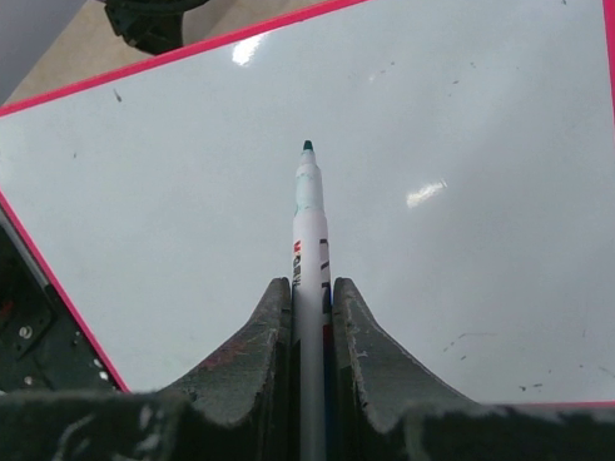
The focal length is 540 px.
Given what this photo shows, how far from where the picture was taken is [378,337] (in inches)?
3.82

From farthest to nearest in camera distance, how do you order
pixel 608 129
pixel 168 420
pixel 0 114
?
1. pixel 0 114
2. pixel 608 129
3. pixel 168 420

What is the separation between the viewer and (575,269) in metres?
0.312

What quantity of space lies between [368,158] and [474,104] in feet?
0.217

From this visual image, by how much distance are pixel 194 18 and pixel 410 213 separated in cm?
48.0

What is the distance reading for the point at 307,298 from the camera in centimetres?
12.2

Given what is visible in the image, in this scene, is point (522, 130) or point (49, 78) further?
point (49, 78)

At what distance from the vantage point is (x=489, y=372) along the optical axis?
0.373 m

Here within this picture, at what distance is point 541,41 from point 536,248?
0.120 meters

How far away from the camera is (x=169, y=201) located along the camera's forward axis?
36.8 cm

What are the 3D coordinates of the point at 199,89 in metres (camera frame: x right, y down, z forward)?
(-0.063, -0.083, 0.318)

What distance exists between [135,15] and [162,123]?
265 millimetres

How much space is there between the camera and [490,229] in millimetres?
314

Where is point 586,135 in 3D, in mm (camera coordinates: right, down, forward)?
(144, -49, 270)

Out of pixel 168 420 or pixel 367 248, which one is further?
pixel 367 248

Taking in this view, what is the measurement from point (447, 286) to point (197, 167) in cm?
17.7

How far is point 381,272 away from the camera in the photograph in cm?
35.2

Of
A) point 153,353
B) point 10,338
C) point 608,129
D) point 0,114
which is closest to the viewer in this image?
point 608,129

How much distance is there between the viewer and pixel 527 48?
256 mm

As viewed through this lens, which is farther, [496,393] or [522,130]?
[496,393]

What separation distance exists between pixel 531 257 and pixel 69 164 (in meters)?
0.308

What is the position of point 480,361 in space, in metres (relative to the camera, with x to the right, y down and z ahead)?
(0.119, 0.090, 0.369)

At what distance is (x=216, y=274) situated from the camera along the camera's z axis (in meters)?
0.393
